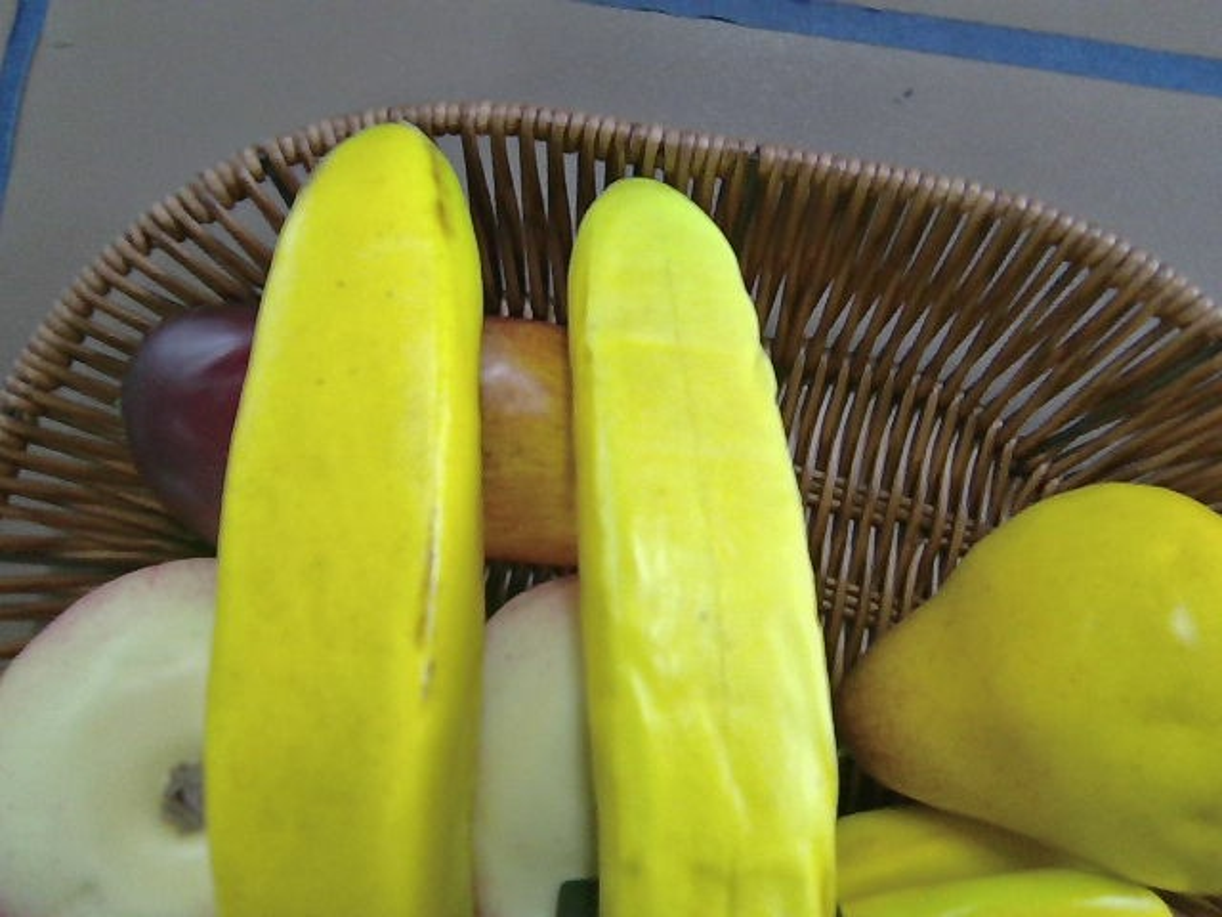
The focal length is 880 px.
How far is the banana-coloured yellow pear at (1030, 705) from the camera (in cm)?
17.2
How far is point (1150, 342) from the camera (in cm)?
19.1
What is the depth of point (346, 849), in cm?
12.3
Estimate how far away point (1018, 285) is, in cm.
19.6
